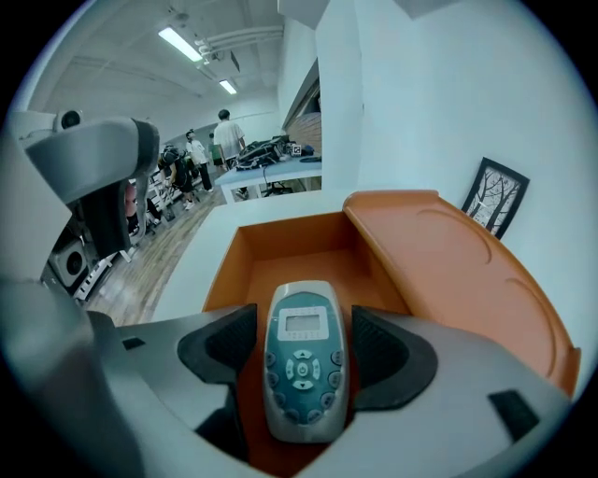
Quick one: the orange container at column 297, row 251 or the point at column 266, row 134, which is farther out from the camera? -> point at column 266, row 134
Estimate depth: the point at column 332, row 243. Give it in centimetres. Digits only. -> 16.5
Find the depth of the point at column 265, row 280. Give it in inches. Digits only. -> 5.8
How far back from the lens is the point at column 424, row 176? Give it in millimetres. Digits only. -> 320
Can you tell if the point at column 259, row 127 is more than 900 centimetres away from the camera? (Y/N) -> N.
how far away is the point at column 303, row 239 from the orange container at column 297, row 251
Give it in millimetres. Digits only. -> 19
